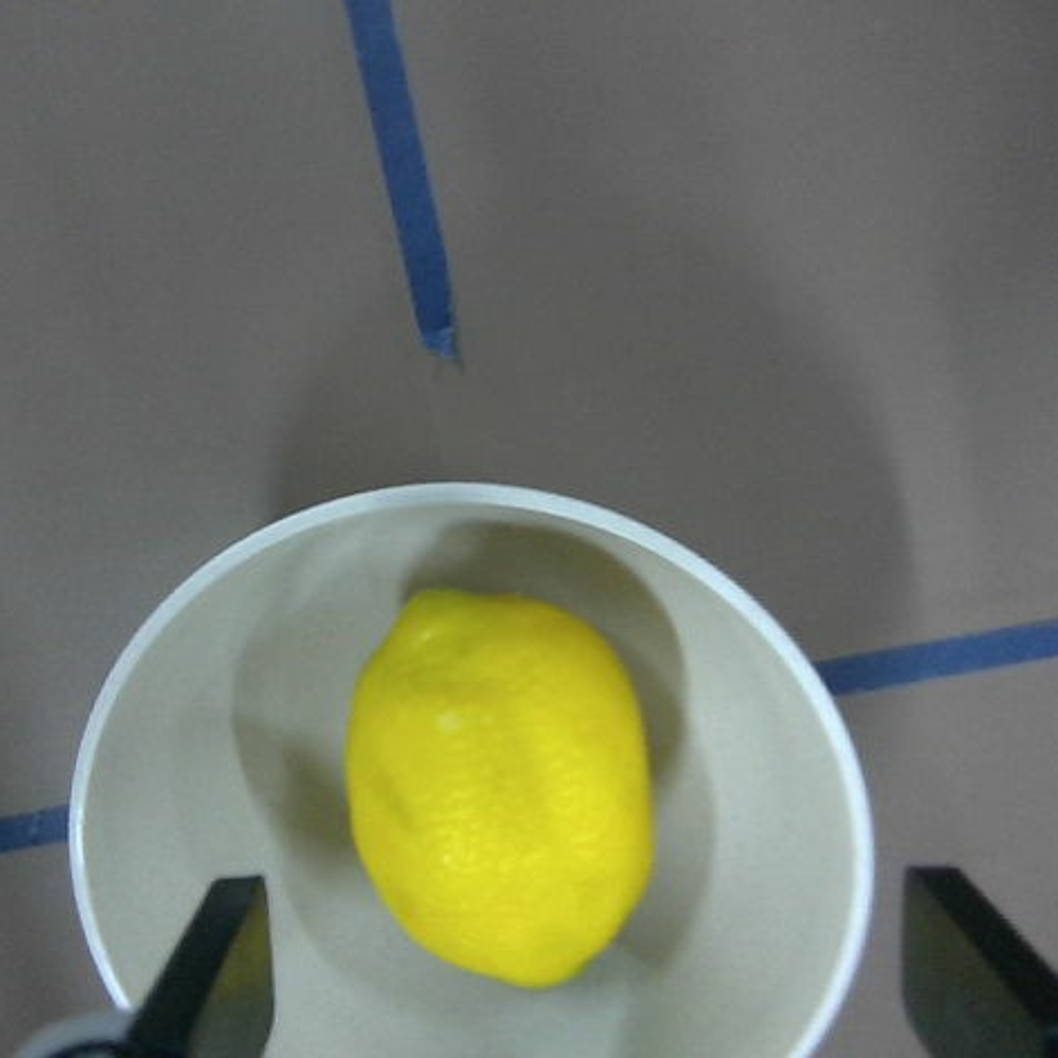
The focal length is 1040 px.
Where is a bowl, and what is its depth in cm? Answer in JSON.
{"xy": [211, 754], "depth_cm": 23.2}
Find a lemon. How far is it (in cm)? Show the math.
Location: (500, 790)
Opposite edges: (499, 595), (499, 978)
Size in pixels = 978 - 595 = 383 px
Physical size ~ 7.8 cm
Depth = focal length * physical size / size in pixels = 1040 * 7.8 / 383 = 21.2 cm
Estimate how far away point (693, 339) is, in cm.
23.6
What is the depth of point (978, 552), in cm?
24.3
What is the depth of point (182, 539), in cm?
25.7
